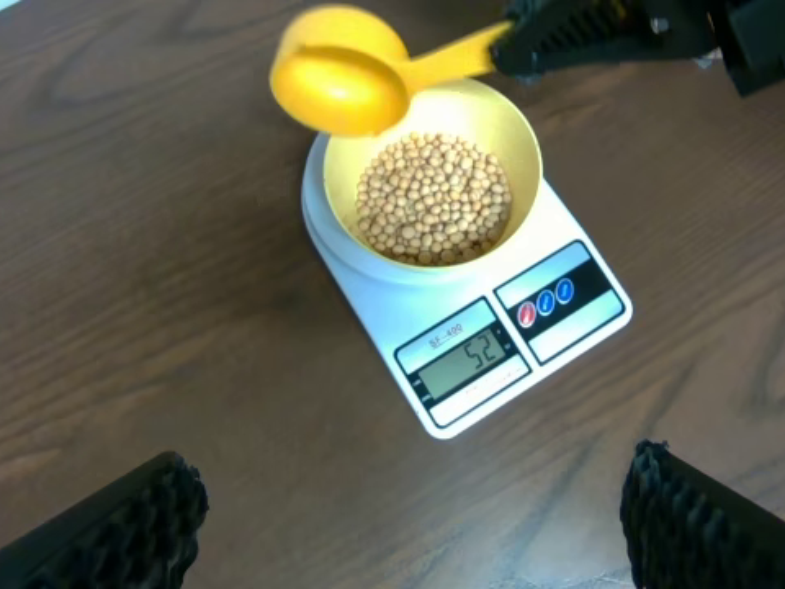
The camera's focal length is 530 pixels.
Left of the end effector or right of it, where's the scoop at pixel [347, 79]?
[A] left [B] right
[A]
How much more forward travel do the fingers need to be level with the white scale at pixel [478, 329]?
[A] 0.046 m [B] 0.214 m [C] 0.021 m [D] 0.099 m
[B]
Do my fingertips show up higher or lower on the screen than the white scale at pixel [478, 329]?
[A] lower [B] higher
[A]
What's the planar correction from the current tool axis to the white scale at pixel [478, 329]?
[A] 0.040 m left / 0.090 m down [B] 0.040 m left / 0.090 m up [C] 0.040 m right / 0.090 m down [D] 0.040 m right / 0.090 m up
[C]
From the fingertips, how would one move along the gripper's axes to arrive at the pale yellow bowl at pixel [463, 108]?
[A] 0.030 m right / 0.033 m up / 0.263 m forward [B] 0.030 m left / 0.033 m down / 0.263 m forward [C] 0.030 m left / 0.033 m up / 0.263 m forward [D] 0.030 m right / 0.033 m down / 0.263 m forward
[A]
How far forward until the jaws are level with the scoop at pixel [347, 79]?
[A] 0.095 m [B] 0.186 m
[B]
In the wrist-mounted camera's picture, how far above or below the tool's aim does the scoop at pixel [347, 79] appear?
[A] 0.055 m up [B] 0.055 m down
[A]
